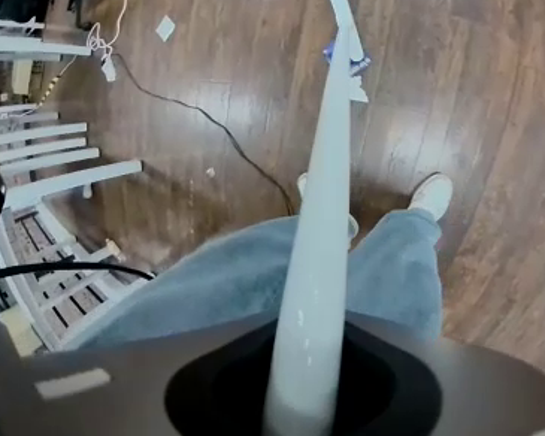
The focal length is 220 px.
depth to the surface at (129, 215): 1.365 metres
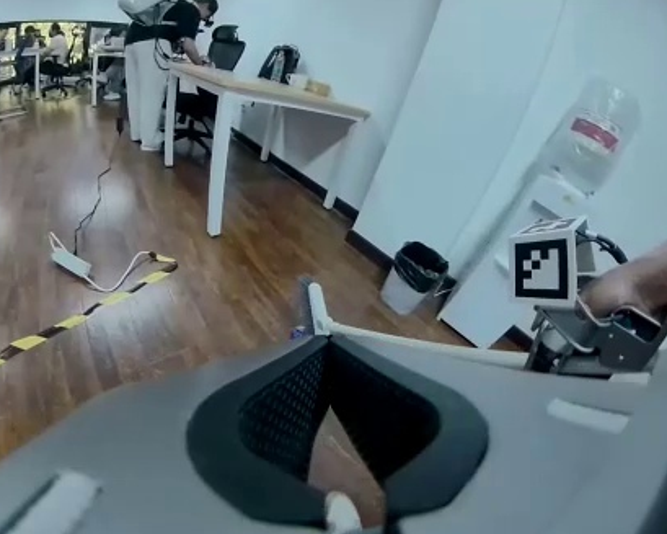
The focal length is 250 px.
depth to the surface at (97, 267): 0.788 metres
